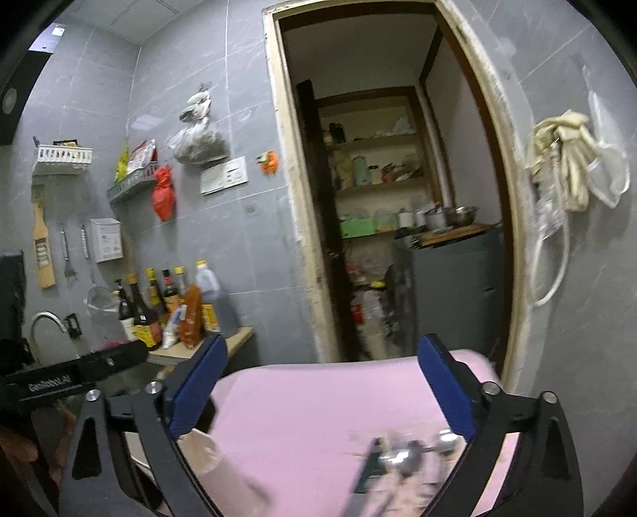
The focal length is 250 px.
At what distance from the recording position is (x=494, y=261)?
3.165 feet

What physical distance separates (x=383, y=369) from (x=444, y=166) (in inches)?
66.73

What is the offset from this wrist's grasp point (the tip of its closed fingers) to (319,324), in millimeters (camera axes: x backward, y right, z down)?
(-634, -2, 140)

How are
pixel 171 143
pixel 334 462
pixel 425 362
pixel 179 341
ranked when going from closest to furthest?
1. pixel 425 362
2. pixel 334 462
3. pixel 171 143
4. pixel 179 341

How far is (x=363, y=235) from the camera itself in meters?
1.818

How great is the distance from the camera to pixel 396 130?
5.531 ft

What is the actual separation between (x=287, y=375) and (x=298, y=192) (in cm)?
50.0

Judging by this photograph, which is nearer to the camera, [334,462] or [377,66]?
[334,462]

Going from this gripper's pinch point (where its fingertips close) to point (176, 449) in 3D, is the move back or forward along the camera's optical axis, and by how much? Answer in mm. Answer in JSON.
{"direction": "back", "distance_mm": 84}

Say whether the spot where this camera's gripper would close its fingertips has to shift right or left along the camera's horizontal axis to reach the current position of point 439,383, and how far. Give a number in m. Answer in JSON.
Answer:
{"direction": "right", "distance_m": 0.048}

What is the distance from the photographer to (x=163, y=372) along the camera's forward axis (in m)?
0.469

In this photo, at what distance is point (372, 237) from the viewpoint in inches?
78.28

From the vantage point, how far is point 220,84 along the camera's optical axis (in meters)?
0.636

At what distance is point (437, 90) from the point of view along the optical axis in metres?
1.212

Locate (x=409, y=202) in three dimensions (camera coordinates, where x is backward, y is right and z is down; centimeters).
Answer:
(-190.2, 74.8, -55.6)

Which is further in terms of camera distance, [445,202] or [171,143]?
[445,202]

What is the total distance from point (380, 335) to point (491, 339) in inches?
31.12

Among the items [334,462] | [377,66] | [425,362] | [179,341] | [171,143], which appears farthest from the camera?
[377,66]

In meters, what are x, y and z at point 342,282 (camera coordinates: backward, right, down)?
(-1.515, 0.140, 0.087)

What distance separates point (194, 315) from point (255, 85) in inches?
30.57

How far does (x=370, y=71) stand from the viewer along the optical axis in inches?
60.54

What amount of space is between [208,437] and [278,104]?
822 millimetres

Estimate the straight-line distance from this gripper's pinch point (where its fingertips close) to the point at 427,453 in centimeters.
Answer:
27.6

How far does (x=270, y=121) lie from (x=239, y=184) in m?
0.221

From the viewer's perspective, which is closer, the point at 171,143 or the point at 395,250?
the point at 171,143

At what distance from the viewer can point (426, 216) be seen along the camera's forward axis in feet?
4.271

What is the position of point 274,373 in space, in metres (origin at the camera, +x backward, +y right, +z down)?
(-0.441, -0.088, 0.205)
